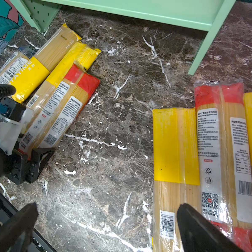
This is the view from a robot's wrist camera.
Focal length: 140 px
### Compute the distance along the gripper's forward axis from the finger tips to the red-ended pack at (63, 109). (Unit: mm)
272 millimeters

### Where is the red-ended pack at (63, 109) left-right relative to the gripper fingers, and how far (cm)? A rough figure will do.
10 centimeters to the left

